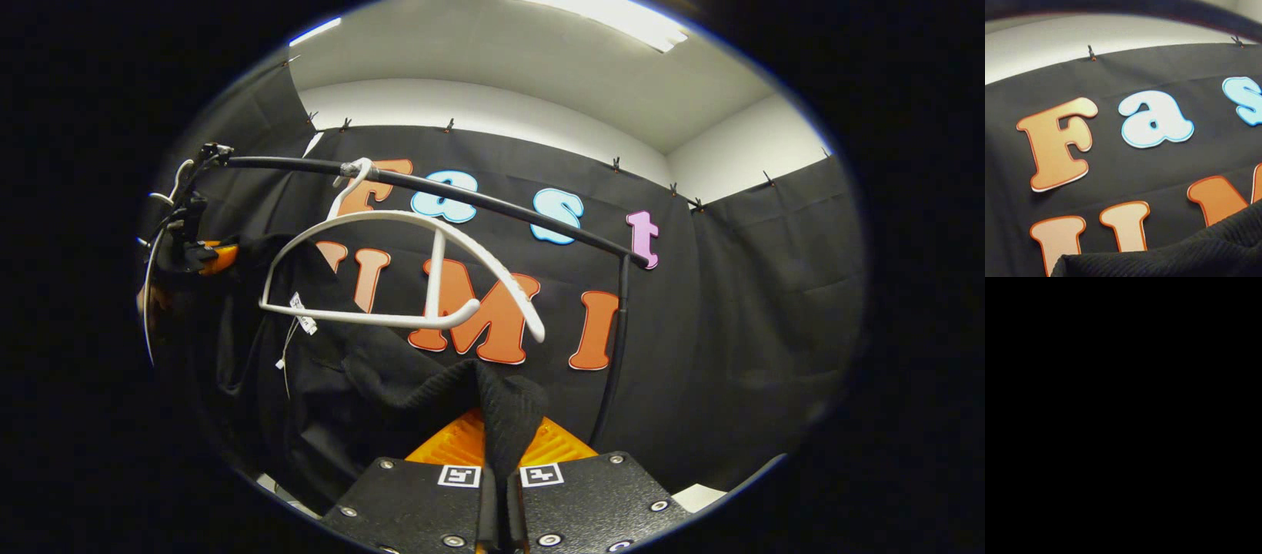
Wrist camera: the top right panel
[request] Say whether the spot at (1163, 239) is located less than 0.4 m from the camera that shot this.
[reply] No.
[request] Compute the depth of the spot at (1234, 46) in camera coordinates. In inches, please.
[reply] Approx. 36.7 in.
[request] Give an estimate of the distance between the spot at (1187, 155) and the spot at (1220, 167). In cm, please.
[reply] Approx. 11.2 cm.
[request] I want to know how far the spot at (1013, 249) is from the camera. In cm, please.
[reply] Approx. 56.3 cm.
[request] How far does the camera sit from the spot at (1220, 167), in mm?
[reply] Approx. 652 mm.
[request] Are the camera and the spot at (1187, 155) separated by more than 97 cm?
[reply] No.
